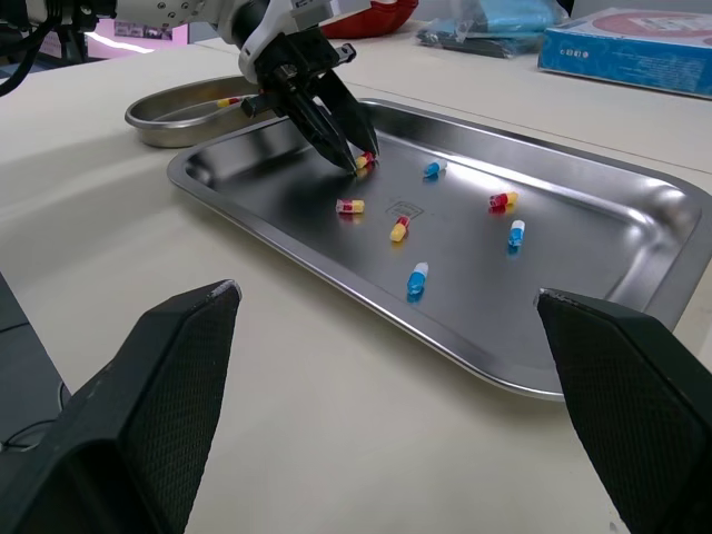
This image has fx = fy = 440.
<question>please estimate depth for the point at (694, 306)
(A) 34.2cm
(B) 20.5cm</question>
<answer>B</answer>
<question>Which is nearer to us in this shot, the point at (412, 363) or the point at (398, 506)?
(A) the point at (412, 363)
(B) the point at (398, 506)</question>
<answer>B</answer>
<question>Estimate how far from the lens the point at (71, 249) is.
(A) 26.9cm
(B) 130.3cm
(C) 77.0cm
(D) 45.5cm</question>
<answer>A</answer>
<question>Estimate the distance that separates the point at (694, 306) and the point at (412, 363).
(A) 22.3cm
(B) 9.0cm
(C) 5.7cm
(D) 14.1cm</question>
<answer>D</answer>
